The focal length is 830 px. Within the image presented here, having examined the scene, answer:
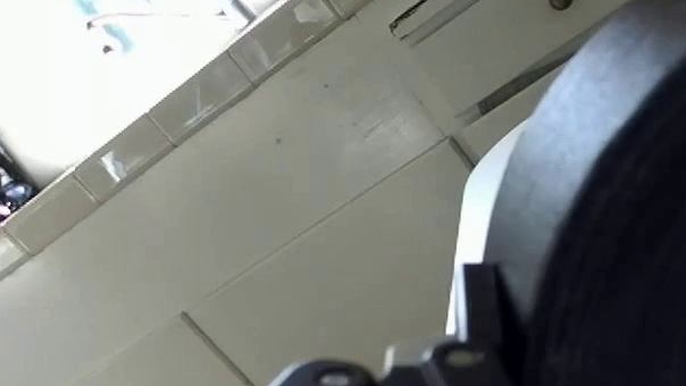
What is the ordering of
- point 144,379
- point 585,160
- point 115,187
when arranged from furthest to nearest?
point 144,379
point 115,187
point 585,160

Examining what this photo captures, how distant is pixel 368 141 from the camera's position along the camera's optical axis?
1.17 m

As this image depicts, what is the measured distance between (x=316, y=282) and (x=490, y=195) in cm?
68.8

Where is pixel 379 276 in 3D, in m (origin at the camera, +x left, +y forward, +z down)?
(-0.057, 1.251, 0.126)

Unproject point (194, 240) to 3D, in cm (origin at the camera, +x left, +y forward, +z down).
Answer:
(21.7, 127.6, 7.1)

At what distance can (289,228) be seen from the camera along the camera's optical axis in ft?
4.08

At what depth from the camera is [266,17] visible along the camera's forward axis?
3.717 ft

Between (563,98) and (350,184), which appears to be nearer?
(563,98)

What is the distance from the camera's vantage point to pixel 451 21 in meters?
1.09

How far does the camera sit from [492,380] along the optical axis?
0.382 ft

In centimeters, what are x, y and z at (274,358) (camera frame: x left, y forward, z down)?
(10.7, 134.2, 26.4)

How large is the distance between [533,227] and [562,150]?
13mm

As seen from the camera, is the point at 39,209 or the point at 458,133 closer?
the point at 458,133

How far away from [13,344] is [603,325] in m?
1.42

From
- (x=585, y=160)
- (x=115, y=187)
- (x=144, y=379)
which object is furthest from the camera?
(x=144, y=379)

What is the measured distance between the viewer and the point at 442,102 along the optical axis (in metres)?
1.13

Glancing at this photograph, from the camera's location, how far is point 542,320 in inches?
4.83

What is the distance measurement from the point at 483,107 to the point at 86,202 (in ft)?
1.97

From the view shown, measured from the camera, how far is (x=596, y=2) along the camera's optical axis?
104.3 centimetres

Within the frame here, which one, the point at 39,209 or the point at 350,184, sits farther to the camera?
the point at 39,209

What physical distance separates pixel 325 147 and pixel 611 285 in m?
1.07

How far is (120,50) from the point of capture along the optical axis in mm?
1803

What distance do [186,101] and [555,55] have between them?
0.51 meters
